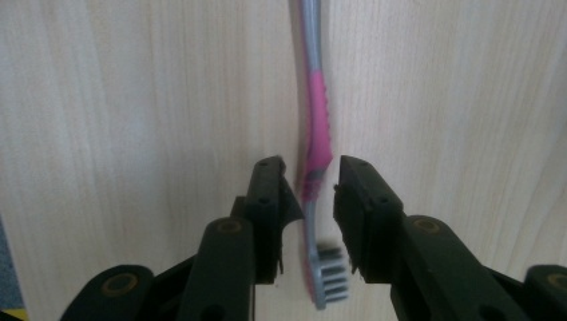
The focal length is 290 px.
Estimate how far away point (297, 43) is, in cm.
11.2
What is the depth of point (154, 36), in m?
0.110
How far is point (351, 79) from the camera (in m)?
0.116
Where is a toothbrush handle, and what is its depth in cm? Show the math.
Location: (320, 155)
Edge pixels: (315, 197), (322, 75)
Size in the image = √((322 - 315)² + (197 - 75)²) = 122 px
True size ≈ 5.2 cm
Distance = focal length × true size / size in the image = 290 × 5.2 / 122 = 12.4 cm
